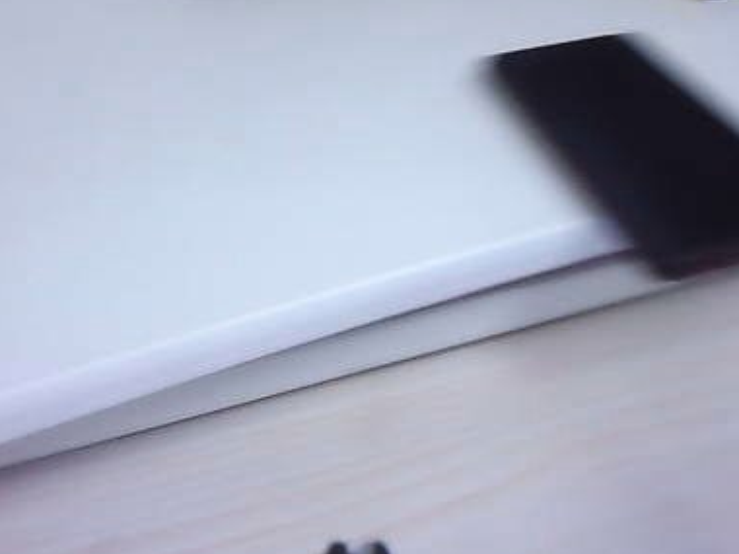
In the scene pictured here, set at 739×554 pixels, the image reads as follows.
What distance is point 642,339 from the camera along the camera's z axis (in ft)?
0.982

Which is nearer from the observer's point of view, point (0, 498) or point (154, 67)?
point (0, 498)

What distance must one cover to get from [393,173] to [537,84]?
0.075m

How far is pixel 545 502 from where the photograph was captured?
0.257 metres

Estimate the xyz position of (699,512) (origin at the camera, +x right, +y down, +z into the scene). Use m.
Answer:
(0.093, 0.067, 0.249)

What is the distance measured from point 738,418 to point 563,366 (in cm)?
5.7

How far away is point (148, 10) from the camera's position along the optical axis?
434 millimetres

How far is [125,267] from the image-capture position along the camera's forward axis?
0.929 feet

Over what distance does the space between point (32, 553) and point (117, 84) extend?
193 mm

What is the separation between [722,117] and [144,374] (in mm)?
218

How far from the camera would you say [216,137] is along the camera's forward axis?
34.0 cm

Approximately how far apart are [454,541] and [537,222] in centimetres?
10.1

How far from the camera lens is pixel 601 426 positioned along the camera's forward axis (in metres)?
0.273

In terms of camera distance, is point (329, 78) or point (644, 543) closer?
point (644, 543)

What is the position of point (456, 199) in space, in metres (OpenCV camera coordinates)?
(0.029, -0.026, 0.298)

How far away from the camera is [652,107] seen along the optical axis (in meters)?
0.322

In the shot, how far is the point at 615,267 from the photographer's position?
0.291 meters

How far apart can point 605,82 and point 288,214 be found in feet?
0.455

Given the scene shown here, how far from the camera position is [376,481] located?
268 mm

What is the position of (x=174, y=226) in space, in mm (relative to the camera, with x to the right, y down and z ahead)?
(-64, -17, 298)
